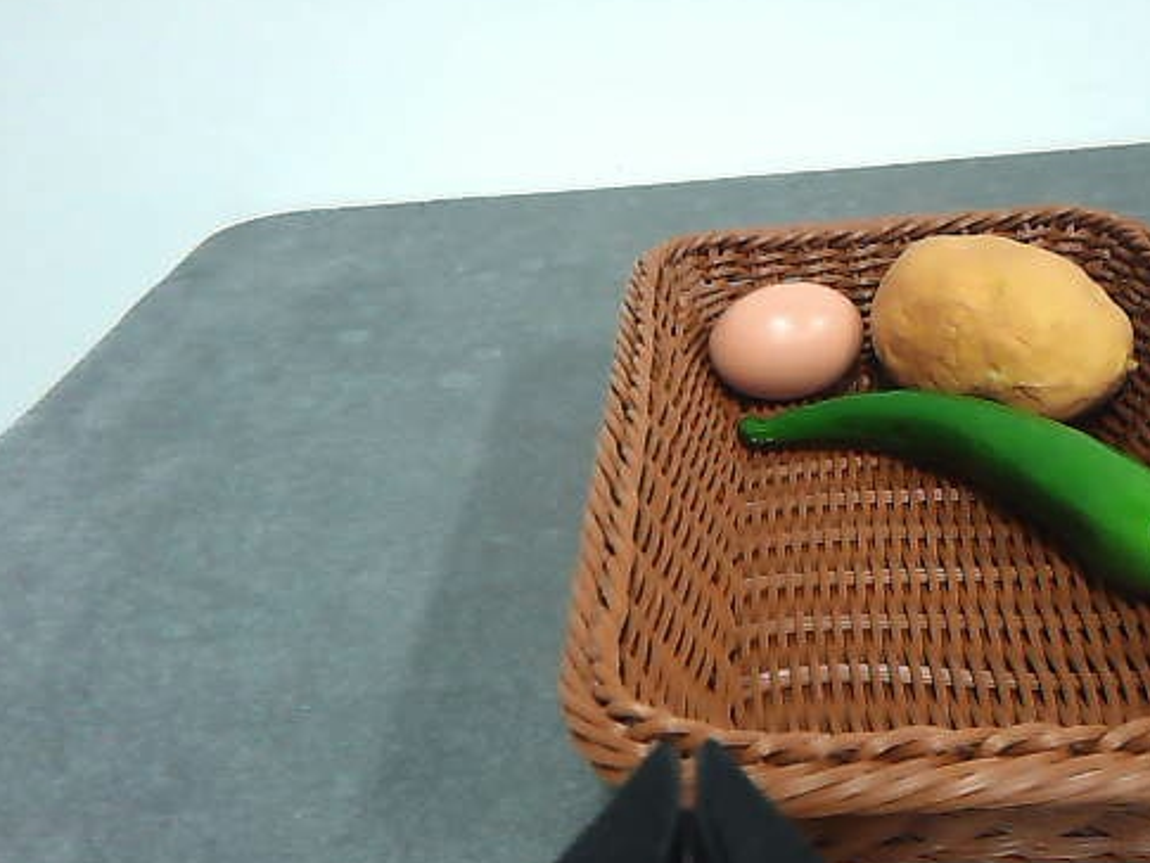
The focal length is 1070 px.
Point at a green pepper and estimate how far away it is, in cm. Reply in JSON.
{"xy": [1132, 525], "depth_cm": 29.1}
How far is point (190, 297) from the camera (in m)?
0.586
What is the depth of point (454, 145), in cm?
67.7
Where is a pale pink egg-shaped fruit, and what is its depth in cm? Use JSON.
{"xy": [783, 342], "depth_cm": 39.2}
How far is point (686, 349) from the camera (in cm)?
39.1
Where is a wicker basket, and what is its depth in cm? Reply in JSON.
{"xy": [942, 698], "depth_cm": 28.0}
